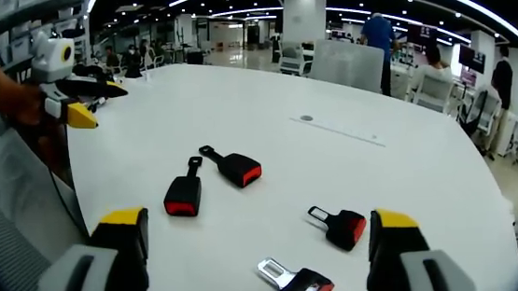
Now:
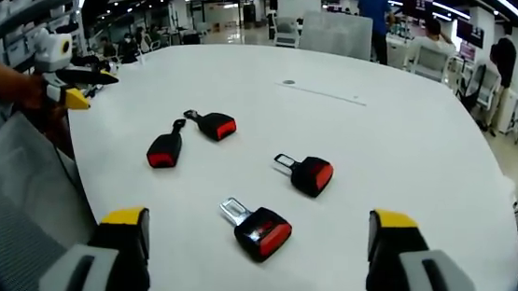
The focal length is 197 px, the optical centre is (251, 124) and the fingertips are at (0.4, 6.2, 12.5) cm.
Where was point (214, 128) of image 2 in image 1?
[238, 173]
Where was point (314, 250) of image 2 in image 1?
out of view
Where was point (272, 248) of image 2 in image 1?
out of view
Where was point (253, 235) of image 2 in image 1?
out of view
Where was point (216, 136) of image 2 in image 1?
[240, 183]
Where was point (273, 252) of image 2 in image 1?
out of view
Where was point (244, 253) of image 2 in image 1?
out of view
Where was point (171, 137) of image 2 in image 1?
[190, 181]
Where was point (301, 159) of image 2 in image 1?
[336, 213]
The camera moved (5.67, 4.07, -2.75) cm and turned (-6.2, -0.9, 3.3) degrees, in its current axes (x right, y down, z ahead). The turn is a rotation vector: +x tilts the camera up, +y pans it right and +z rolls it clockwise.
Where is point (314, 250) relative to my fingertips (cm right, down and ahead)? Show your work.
In image 1: out of view, so can't triangulate
Depth by eye ≈ 17.6 cm
Right of the camera ≈ 6.9 cm
Down from the camera ≈ 13.8 cm
From the fingertips = (right, down, depth) - fingertips = (6.9, 13.8, 17.6) - (0.4, 6.2, 12.5) = (6.5, 7.6, 5.1) cm
Between the fingers? no
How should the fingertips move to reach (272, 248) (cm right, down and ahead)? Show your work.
In image 1: out of view, so can't triangulate
Depth by eye ≈ 16.8 cm
Right of the camera ≈ 2.1 cm
Down from the camera ≈ 12.4 cm
From the fingertips = (right, down, depth) - fingertips = (2.1, 12.4, 16.8) - (0.4, 6.2, 12.5) = (1.7, 6.2, 4.3) cm
Between the fingers? no
